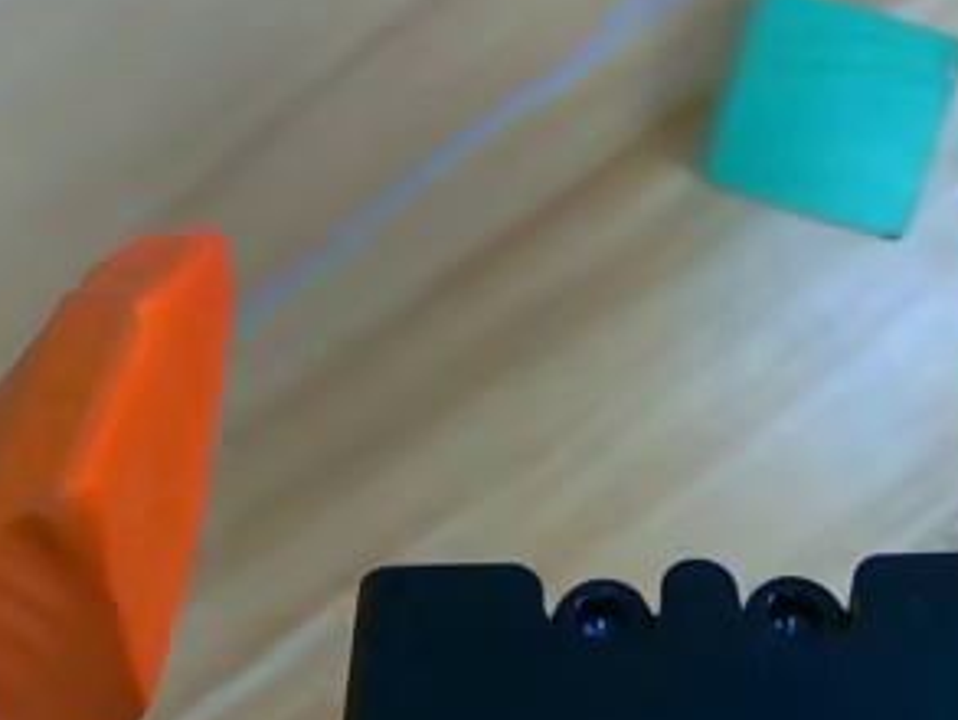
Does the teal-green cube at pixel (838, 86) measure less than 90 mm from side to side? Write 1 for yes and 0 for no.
1

